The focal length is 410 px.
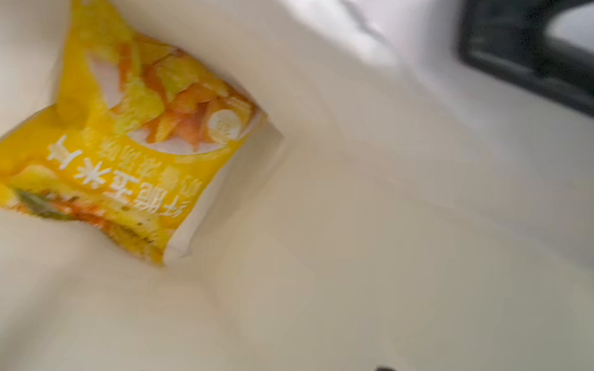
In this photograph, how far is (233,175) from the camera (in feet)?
0.952

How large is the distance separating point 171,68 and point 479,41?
0.196m

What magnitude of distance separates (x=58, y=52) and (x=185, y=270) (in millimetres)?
153

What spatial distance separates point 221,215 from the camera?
0.293 metres

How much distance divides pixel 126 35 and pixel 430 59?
19.1 cm

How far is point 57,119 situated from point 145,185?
0.207 ft

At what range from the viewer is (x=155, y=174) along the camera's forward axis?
0.256m

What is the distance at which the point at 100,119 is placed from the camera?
0.232 metres

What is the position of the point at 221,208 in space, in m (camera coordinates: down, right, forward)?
(0.015, -0.055, 0.294)

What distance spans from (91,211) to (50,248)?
1.15 inches

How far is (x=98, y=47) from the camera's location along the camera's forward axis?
0.219 metres

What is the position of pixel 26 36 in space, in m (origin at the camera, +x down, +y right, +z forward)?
(-0.080, -0.157, 0.221)

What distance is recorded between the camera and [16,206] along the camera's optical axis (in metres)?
0.227

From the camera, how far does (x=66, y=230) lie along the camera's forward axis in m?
0.250

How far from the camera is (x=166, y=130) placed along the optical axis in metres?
0.248

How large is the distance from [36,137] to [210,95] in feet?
0.335

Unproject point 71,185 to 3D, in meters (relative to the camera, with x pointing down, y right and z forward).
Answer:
(0.000, -0.135, 0.237)

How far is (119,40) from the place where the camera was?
0.222 meters
